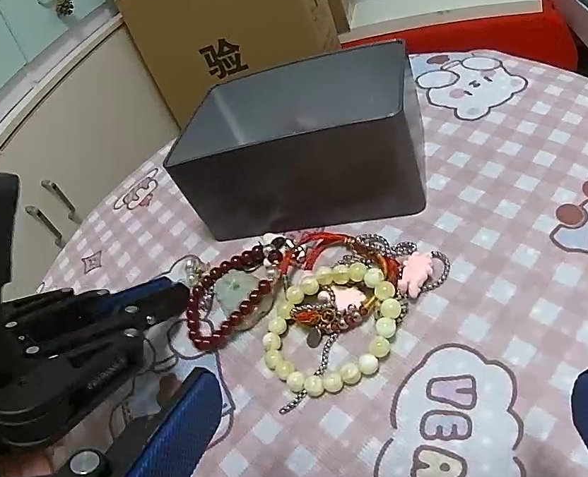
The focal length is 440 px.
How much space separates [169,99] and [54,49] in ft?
1.20

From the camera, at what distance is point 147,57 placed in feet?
3.39

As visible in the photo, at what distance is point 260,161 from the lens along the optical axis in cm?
23.3

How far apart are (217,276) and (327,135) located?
109mm

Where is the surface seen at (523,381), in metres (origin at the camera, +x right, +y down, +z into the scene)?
(0.094, 0.061, 0.158)

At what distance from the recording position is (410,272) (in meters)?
0.21

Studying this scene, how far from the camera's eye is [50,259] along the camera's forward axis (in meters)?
0.76

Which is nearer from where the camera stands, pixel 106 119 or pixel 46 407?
pixel 46 407

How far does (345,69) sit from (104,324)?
214mm

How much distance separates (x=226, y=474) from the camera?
18.4 centimetres

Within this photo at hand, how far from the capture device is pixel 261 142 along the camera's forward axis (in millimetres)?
224

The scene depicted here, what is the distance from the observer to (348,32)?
4.274ft

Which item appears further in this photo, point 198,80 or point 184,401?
point 198,80

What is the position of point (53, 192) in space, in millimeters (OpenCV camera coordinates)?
(-494, -93, 785)

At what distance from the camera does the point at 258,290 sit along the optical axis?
0.23 metres

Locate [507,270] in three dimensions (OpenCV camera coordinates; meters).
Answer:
(0.104, 0.016, 0.195)

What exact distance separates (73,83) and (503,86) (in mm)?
894

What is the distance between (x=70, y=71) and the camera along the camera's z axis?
0.84 m

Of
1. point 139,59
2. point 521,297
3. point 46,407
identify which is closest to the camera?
point 46,407

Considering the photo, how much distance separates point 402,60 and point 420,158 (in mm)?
60

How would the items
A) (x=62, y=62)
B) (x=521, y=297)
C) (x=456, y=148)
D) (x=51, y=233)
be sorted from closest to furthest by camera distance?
(x=521, y=297), (x=456, y=148), (x=51, y=233), (x=62, y=62)

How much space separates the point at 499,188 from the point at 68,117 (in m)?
0.90

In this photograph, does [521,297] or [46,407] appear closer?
[46,407]
